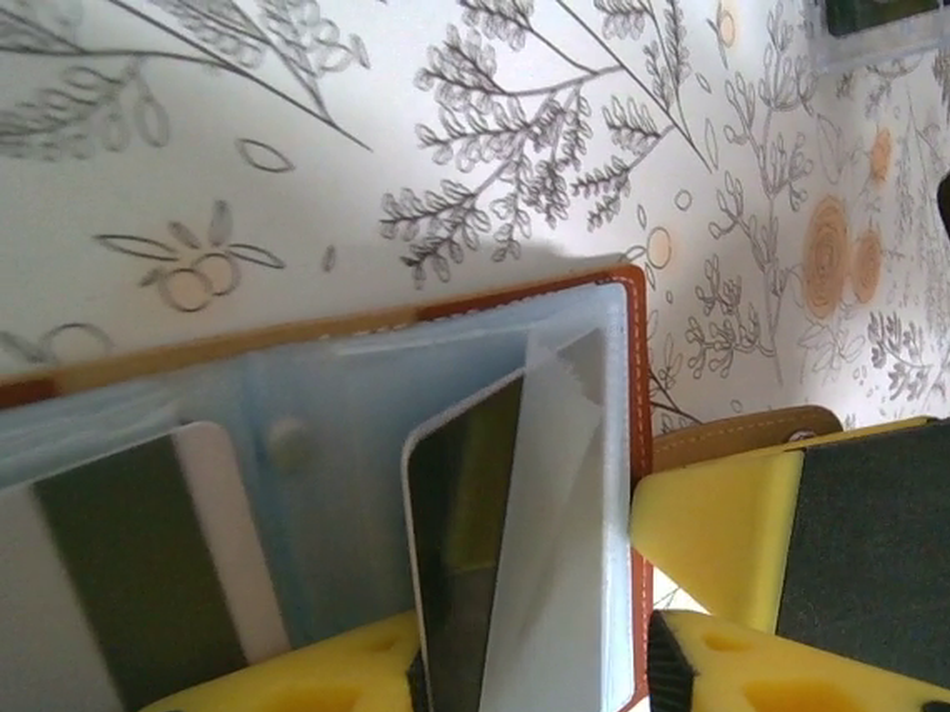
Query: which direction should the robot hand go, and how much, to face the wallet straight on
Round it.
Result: Lining up the fingers on the wallet means moving them 3 cm to the left and 3 cm up.
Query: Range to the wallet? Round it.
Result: The wallet has a depth from the camera of 8 cm.
